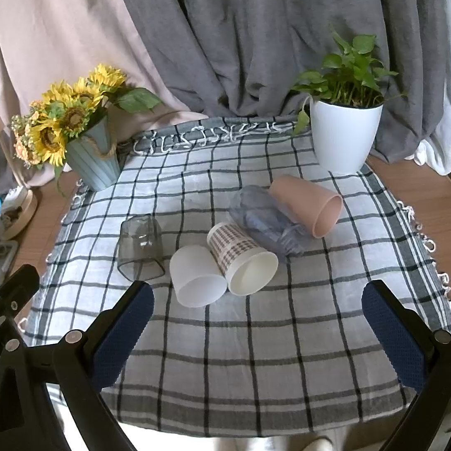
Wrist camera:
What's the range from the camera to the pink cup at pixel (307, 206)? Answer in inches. It's about 14.1 inches away.
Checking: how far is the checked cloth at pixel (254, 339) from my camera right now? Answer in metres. The checked cloth at pixel (254, 339) sits about 0.289 metres away.
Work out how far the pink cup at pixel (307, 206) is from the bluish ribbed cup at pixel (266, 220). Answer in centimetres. About 6.3 centimetres apart.
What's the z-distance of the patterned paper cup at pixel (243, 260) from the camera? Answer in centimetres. 29.6 centimetres.
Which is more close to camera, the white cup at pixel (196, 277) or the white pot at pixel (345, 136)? The nearer one is the white cup.
